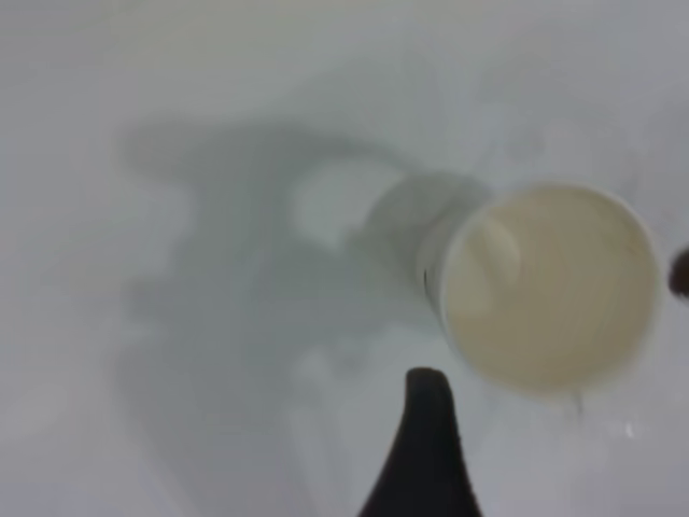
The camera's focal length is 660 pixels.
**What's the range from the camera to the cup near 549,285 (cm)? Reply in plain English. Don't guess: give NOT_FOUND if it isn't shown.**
It's 36.2 centimetres away.

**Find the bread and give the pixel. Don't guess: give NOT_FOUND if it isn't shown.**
NOT_FOUND

